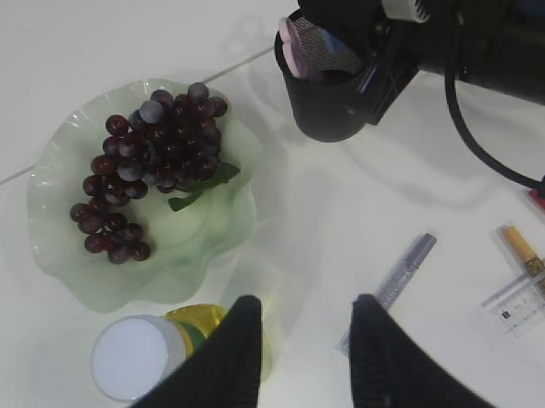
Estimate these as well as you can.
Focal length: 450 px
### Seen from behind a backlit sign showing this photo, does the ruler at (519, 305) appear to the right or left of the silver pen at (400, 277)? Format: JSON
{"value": "left"}

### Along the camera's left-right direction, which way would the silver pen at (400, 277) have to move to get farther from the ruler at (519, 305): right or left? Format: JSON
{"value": "left"}

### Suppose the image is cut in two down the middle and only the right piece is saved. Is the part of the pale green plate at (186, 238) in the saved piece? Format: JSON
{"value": "no"}

